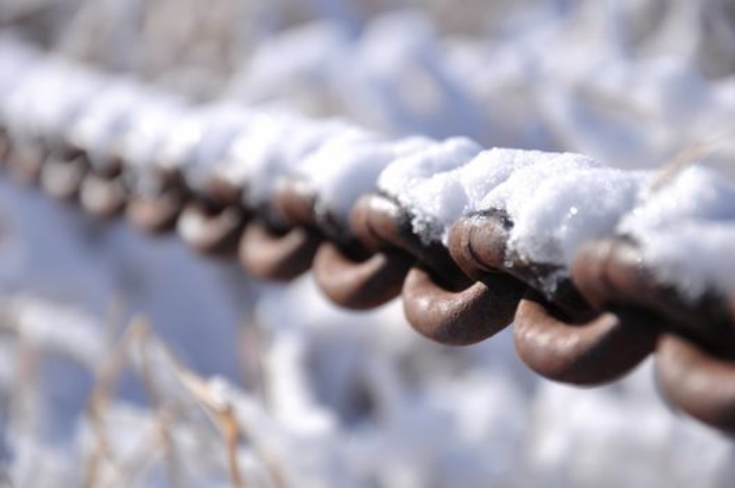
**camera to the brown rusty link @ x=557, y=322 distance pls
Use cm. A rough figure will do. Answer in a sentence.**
The distance between the camera and the brown rusty link @ x=557, y=322 comes out to 32 centimetres.

